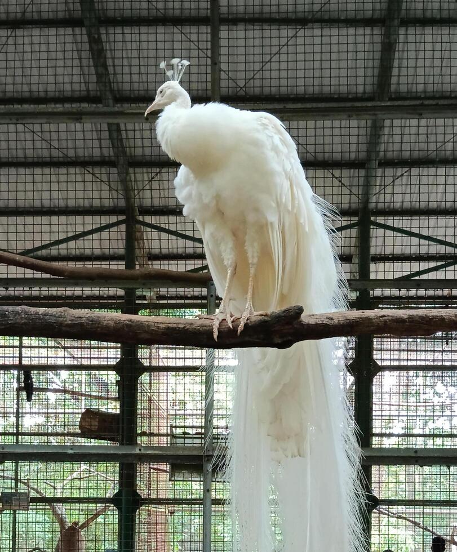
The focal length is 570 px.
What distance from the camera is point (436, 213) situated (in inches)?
255

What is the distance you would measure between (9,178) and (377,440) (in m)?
5.51

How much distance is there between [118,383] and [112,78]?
11.4ft

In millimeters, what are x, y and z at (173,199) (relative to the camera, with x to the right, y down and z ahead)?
(-687, -957, 7082)

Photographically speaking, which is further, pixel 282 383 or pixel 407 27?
pixel 407 27

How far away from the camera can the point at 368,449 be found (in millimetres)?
4375

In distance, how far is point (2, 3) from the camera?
610 cm

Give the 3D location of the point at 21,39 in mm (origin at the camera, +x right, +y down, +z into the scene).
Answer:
(-2332, -2658, 6398)

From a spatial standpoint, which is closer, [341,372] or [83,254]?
[341,372]

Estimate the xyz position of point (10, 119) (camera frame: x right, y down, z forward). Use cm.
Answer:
(-171, -123, 446)

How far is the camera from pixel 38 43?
6316mm

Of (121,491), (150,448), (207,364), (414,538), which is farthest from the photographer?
(414,538)

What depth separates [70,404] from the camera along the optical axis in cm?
748

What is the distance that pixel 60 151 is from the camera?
679 centimetres

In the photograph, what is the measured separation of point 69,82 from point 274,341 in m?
5.06

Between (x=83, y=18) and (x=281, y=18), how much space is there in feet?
6.84

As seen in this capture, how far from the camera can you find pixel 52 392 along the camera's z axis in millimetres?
6941

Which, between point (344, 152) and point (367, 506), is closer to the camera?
point (367, 506)

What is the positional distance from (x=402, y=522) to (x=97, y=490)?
12.3ft

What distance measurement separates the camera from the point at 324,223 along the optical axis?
3590 millimetres

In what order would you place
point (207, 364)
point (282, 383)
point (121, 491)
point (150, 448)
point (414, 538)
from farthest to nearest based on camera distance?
point (414, 538)
point (121, 491)
point (150, 448)
point (207, 364)
point (282, 383)

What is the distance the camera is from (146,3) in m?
6.26

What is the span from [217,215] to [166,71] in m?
1.14
